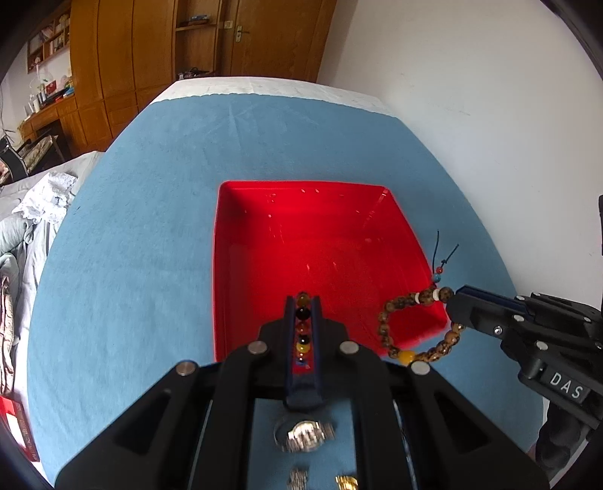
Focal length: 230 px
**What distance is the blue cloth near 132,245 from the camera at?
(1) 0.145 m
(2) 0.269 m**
(2)

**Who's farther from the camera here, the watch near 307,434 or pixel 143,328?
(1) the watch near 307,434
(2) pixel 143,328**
(2)

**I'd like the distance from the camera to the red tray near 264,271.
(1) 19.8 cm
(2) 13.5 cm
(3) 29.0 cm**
(3)

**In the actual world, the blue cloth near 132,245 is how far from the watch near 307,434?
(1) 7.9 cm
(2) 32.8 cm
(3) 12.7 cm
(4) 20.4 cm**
(2)

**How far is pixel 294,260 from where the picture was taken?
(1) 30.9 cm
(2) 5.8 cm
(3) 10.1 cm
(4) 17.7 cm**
(1)

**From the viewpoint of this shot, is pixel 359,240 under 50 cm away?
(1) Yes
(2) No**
(1)

